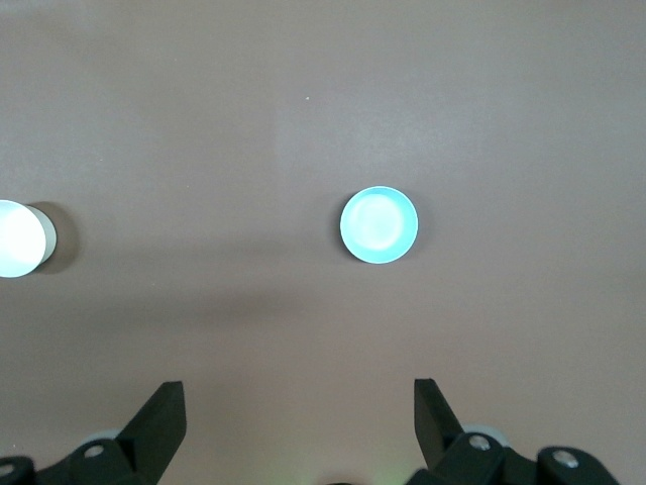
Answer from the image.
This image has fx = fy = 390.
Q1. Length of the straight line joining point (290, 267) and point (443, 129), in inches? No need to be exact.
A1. 13 inches.

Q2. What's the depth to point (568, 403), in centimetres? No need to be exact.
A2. 70 centimetres.

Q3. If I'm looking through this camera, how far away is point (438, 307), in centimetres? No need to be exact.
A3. 67 centimetres.

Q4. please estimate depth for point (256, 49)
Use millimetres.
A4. 601 millimetres.

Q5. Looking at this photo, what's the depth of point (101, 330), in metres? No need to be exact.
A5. 0.68 metres.

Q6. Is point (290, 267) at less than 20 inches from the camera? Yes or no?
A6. No.

